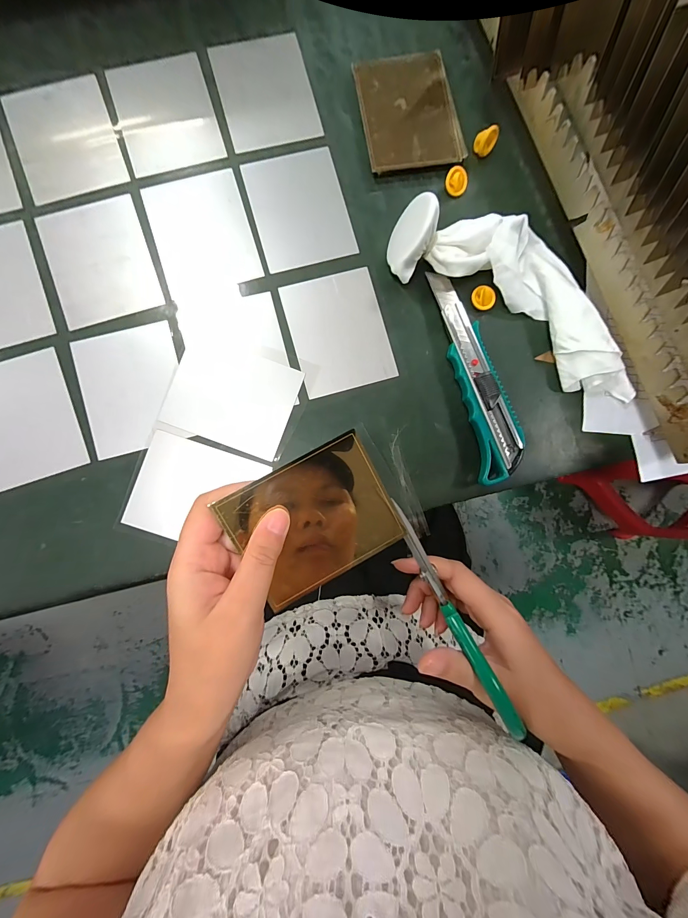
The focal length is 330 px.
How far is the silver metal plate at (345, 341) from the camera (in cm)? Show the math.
Edge pixels: (323, 277), (354, 388)
Real size ≈ 9.8 cm
Apparent size = √((354 − 323)² + (388 − 277)²) = 115 px
Distance = focal length × real size / apparent size = 330 × 9.8 / 115 = 28.1 cm
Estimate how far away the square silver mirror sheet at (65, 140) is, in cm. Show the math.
Edge pixels: (47, 84), (82, 193)
Real size ≈ 9.7 cm
Apparent size = √((82 − 47)² + (193 − 84)²) = 114 px
Distance = focal length × real size / apparent size = 330 × 9.7 / 114 = 28.1 cm
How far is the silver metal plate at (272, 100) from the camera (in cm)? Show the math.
Edge pixels: (251, 40), (280, 145)
Real size ≈ 9.7 cm
Apparent size = √((280 − 251)² + (145 − 40)²) = 109 px
Distance = focal length × real size / apparent size = 330 × 9.7 / 109 = 29.4 cm
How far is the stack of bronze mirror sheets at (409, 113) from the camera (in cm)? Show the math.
Edge pixels: (399, 56), (420, 169)
Real size ≈ 10.2 cm
Apparent size = √((420 − 399)² + (169 − 56)²) = 115 px
Distance = focal length × real size / apparent size = 330 × 10.2 / 115 = 29.3 cm
